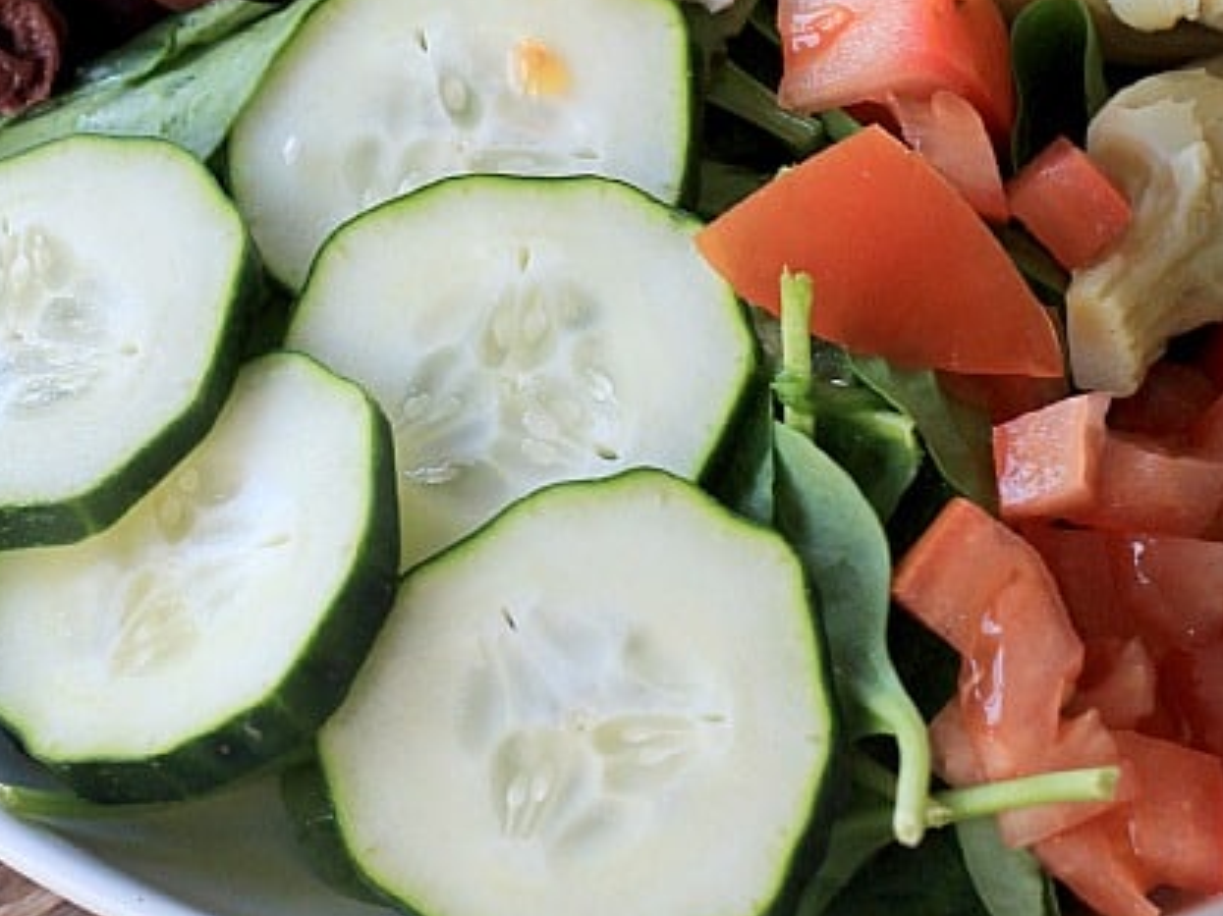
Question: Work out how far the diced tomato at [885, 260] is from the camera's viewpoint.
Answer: 42.8 cm.

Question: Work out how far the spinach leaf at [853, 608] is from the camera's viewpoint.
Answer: 41.6 cm.

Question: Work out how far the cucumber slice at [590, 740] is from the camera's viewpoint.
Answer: 40.4 cm.

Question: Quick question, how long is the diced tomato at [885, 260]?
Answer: 3.4 cm.

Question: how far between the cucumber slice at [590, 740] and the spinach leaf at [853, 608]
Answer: 3.0 cm.

